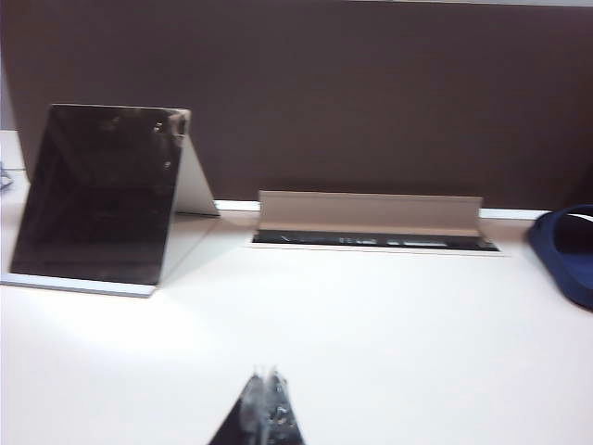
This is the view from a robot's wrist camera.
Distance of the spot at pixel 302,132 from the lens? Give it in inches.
27.0 in
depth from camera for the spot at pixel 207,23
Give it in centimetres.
62.8 cm
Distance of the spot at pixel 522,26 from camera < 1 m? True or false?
true
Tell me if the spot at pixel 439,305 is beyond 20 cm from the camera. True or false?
true
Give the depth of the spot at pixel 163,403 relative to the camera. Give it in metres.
0.340 m
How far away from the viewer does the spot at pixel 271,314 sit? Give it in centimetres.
46.0 cm
